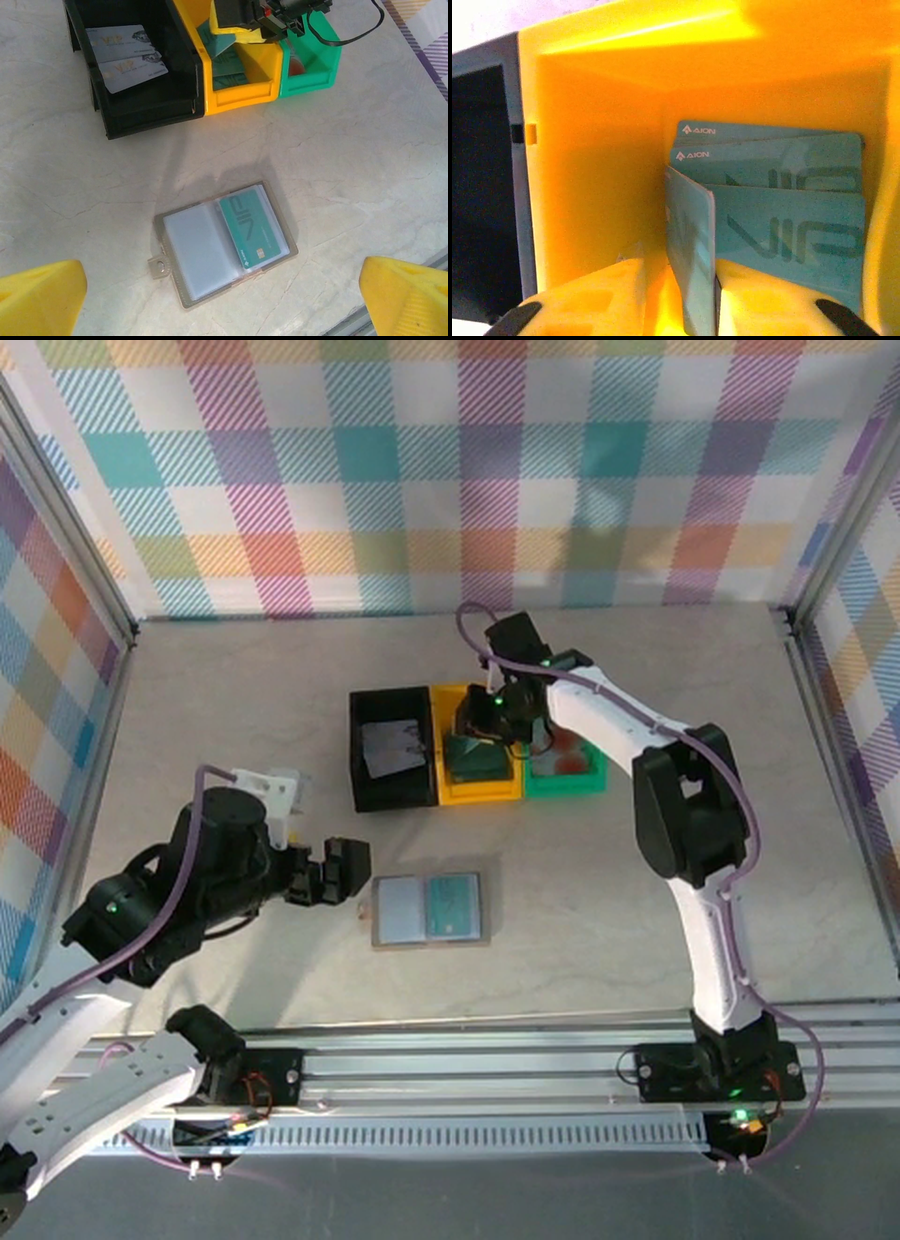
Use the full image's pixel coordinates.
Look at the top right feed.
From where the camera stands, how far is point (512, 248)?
8.21 inches

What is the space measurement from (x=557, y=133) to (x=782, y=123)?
0.307ft

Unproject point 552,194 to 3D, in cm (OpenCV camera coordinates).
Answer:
(-4.2, 0.9, 9.6)

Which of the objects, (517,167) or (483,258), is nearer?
(517,167)

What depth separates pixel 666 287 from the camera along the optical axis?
15.8 centimetres

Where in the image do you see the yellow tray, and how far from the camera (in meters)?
[592, 196], 0.110 meters

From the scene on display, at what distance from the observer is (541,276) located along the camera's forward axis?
98 millimetres

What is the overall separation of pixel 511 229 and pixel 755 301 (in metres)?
0.204

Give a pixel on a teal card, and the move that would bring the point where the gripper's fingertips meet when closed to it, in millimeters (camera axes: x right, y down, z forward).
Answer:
[694,259], offset (6, -3, 5)

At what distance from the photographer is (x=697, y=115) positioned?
0.465 feet

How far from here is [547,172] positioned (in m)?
0.094

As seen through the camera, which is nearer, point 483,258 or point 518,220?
point 518,220

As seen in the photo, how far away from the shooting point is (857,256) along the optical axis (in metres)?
0.108

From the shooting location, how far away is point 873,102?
103mm

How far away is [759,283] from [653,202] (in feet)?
0.268

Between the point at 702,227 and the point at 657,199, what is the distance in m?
0.063

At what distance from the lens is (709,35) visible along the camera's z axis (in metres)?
0.070

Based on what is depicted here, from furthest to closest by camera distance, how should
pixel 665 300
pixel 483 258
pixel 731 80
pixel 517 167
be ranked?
pixel 483 258 > pixel 665 300 > pixel 731 80 > pixel 517 167

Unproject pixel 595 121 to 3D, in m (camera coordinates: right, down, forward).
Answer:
(-0.030, -0.019, 0.108)
